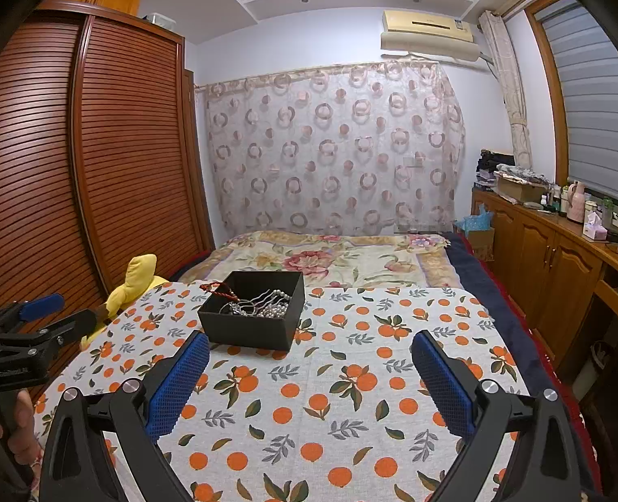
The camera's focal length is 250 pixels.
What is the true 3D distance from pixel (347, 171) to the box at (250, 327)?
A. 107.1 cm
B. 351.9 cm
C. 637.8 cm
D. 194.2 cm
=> D
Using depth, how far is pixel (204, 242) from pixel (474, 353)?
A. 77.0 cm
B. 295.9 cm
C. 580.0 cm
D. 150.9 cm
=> D
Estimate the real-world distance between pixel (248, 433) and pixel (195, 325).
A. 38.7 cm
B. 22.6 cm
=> B
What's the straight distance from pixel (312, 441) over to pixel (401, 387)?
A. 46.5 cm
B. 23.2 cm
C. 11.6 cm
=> C
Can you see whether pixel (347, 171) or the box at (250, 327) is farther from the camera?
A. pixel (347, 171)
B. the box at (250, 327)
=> A
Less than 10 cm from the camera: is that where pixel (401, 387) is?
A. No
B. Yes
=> A
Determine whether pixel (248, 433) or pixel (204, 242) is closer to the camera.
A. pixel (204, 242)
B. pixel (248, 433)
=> B
